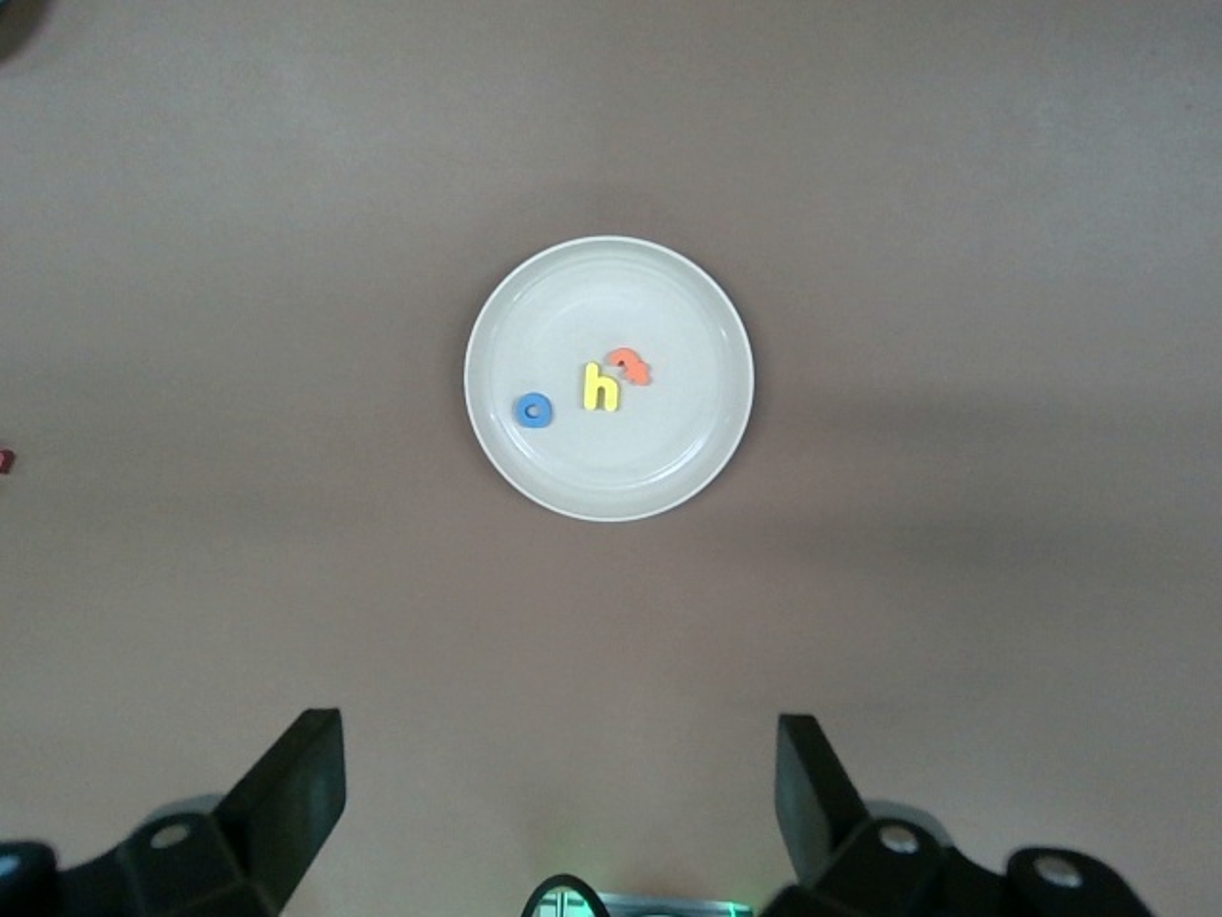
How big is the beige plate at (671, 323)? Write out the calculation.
Actual size ≈ 19.8 cm
Opposite edges: (464, 379), (753, 379)
Apparent size = 753 - 464 = 289 px
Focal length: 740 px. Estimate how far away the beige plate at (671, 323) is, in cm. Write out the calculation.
Distance = focal length · actual size / apparent size = 740 · 19.8 / 289 = 50.7 cm
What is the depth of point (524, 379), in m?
0.53
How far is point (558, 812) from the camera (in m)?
0.65
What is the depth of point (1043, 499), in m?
0.55
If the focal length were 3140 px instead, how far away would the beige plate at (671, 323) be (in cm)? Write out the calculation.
Distance = focal length · actual size / apparent size = 3140 · 19.8 / 289 = 215.1 cm
